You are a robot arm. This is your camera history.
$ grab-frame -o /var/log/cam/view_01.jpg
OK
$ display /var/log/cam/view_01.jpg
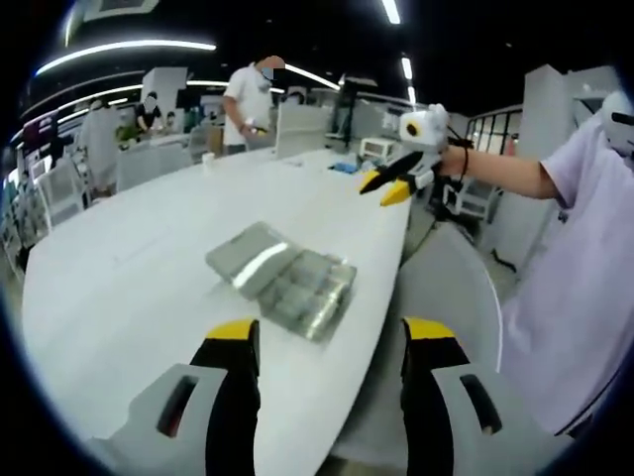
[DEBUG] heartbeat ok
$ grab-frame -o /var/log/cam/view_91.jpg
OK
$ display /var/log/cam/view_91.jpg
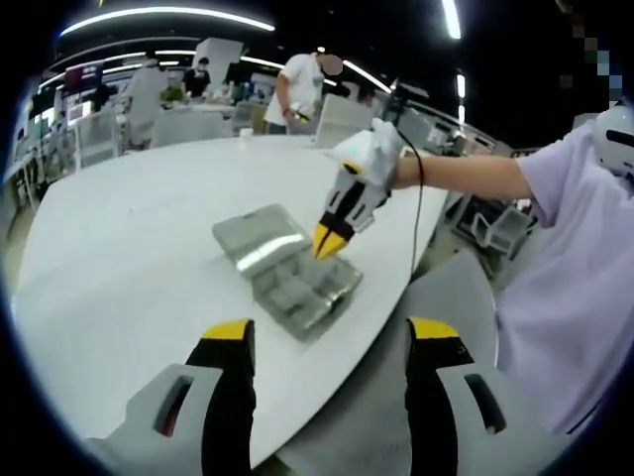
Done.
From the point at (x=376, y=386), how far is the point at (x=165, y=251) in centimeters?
around 44.3 cm
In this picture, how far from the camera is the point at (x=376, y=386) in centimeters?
around 23.4 cm
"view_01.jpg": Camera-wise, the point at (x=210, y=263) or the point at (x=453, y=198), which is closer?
the point at (x=210, y=263)
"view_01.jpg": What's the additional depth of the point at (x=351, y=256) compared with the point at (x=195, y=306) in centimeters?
around 20.1 cm
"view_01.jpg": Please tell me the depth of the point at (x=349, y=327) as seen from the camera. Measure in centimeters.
around 33.0 cm
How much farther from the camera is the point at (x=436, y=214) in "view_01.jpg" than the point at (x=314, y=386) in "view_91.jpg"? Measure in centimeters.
240.7 cm
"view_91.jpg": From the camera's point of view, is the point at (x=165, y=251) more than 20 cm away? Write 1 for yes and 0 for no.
1
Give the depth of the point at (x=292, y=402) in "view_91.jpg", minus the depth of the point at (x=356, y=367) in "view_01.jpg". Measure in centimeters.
-6.6 cm
